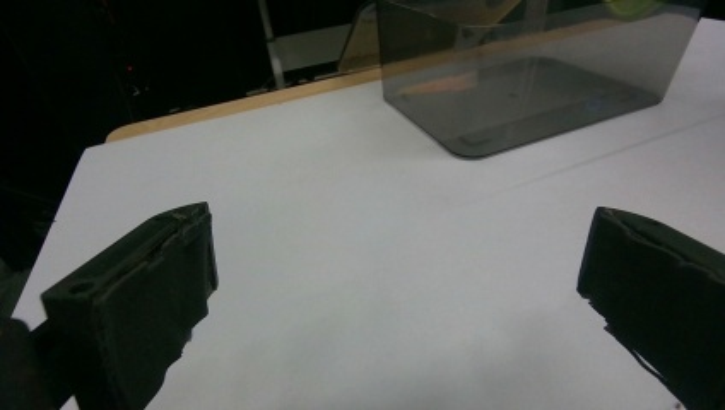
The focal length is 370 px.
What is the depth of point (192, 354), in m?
0.180
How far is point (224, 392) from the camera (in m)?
0.164
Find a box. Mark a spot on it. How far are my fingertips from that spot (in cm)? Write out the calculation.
Where the fingertips would meet: pixel (394, 230), depth ≈ 11.4 cm
Box: pixel (510, 72), depth ≈ 25.4 cm
Ahead = object depth - fingertip depth = 25.4 - 11.4 = 14.0 cm
Right of the fingertips ≈ 9.2 cm
Down from the fingertips ≈ -9.9 cm
Total distance = √(ahead² + right² + down²) = √(14.0² + 9.2² + (-9.9)²) = 19.5 cm
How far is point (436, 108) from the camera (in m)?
0.298
